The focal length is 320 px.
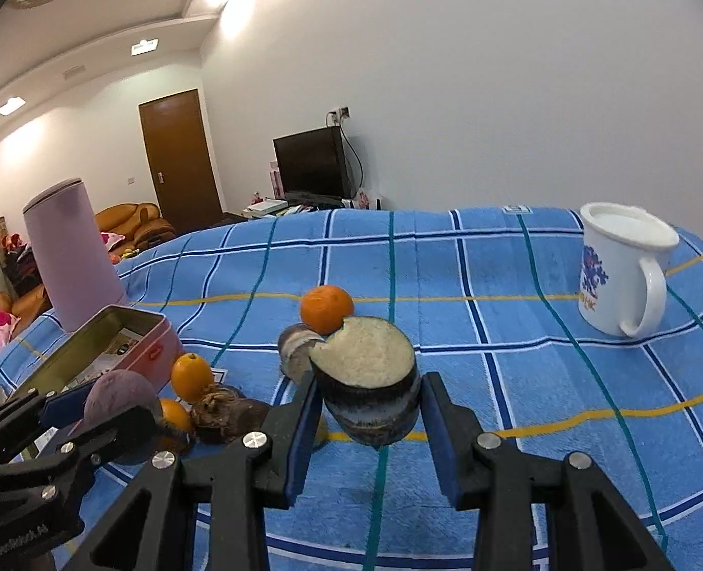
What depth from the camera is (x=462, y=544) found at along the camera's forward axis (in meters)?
0.103

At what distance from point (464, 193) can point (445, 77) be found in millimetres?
546

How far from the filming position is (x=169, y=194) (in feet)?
12.040

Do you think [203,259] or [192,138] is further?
[192,138]

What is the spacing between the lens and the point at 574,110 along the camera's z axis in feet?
2.517

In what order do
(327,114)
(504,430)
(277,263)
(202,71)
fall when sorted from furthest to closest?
(202,71) > (327,114) > (277,263) > (504,430)

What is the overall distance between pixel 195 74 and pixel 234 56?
1.475 meters

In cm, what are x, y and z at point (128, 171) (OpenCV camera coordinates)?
(-296.7, -153.2, 319.4)

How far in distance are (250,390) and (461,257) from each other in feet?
0.791

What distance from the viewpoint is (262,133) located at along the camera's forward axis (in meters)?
2.541

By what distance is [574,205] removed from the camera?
0.931m

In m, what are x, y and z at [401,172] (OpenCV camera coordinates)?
(0.256, -0.591, 1.546)

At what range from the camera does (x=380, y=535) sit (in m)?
0.116

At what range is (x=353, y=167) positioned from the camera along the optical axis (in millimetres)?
1804

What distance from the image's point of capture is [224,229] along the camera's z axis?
0.434 meters

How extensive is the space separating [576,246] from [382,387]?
31.1 centimetres

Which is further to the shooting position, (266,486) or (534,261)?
(534,261)

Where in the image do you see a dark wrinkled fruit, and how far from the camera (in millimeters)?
(225,410), 171 millimeters

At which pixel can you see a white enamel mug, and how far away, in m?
(624, 275), 0.174 m
